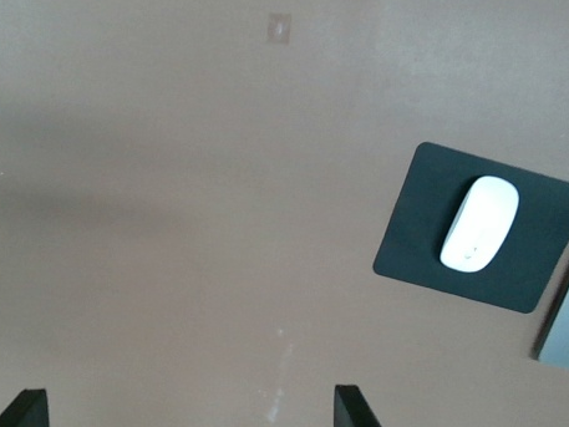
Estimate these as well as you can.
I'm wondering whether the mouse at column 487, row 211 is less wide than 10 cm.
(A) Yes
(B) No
(A)
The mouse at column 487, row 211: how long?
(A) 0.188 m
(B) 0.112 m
(B)
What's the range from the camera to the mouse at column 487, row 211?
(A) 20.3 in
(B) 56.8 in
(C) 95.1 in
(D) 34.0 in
(A)
